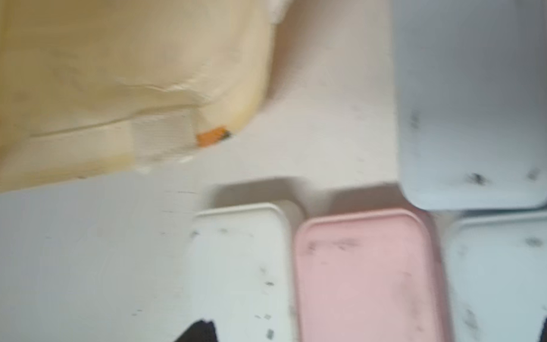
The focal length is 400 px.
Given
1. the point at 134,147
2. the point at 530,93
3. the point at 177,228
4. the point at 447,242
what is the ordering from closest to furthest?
the point at 530,93 → the point at 447,242 → the point at 134,147 → the point at 177,228

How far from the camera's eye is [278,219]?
0.905 ft

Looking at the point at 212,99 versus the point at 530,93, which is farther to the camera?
the point at 212,99

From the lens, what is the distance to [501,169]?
0.197 m

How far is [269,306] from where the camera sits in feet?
0.914

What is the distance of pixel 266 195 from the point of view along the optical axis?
12.46 inches

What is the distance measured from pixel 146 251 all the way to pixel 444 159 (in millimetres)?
265

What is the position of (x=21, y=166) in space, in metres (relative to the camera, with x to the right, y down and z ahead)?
(-0.148, -0.006, 0.296)

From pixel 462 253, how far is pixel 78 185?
350 mm

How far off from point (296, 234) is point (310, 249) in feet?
0.047

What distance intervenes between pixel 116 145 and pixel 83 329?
0.211 metres

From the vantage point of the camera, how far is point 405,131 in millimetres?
227

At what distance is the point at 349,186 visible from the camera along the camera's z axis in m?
0.279

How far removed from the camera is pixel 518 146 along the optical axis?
0.630ft

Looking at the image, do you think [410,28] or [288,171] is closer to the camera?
[410,28]

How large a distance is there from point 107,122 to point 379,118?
17.5 cm

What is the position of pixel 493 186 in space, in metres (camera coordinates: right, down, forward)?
(0.119, 0.009, 0.200)

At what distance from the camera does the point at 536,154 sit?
0.187 m

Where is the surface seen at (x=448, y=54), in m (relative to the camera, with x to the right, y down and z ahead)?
(0.100, -0.063, 0.210)

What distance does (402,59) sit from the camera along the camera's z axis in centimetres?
22.6

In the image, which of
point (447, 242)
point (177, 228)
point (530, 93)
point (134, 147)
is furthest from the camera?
point (177, 228)

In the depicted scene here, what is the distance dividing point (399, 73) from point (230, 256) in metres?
0.161

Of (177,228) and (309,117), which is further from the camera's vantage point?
(177,228)
